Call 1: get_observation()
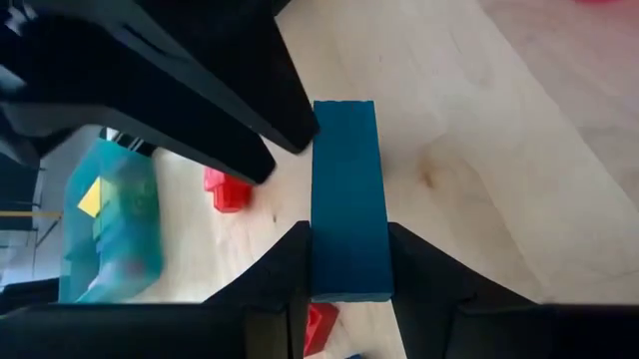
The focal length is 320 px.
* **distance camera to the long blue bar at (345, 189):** 0.103 m
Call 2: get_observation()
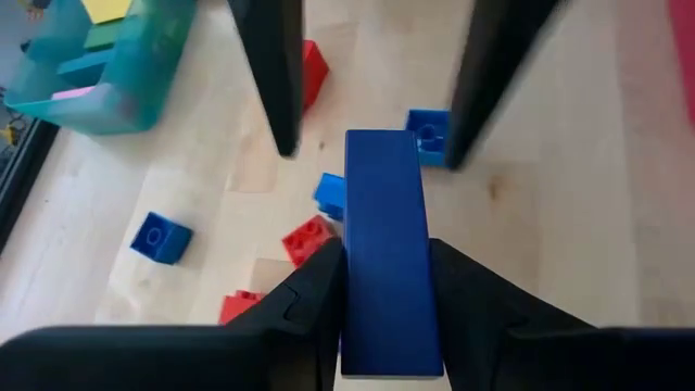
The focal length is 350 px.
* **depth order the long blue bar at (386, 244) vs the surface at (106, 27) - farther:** The surface at (106, 27)
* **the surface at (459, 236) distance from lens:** 0.221 m
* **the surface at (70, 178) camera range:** 0.362 m
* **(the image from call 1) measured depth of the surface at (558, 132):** 0.153 m
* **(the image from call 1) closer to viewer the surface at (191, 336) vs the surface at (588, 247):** The surface at (191, 336)
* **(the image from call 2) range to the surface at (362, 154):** 0.116 m
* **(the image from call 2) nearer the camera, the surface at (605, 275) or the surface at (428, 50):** The surface at (605, 275)
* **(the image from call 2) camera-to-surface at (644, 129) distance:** 0.208 m
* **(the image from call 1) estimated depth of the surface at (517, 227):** 0.157 m
